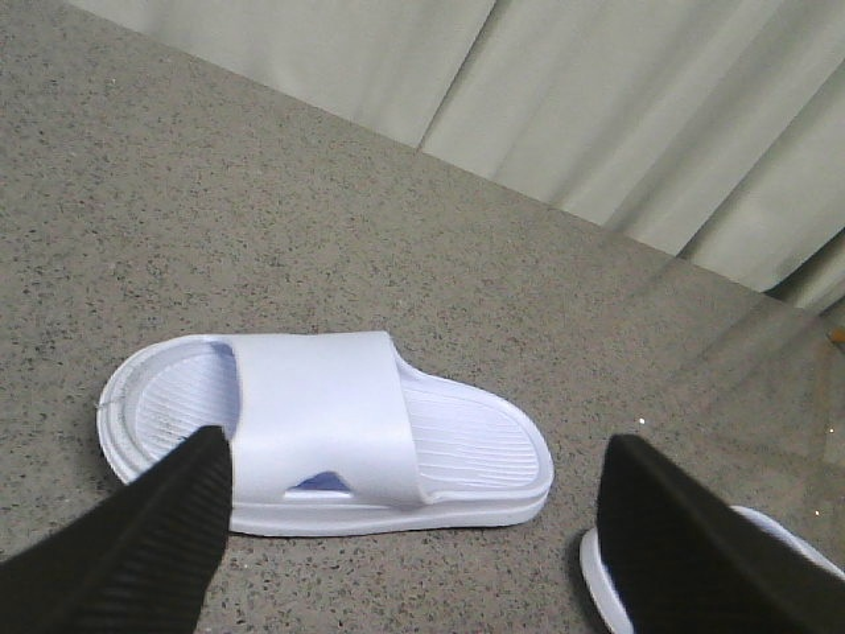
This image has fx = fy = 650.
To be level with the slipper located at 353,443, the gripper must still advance 14.2 cm.
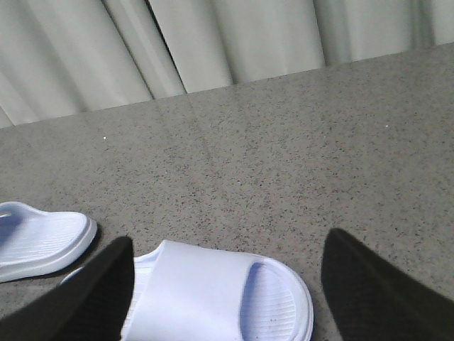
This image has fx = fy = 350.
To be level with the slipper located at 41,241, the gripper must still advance 24.6 cm.
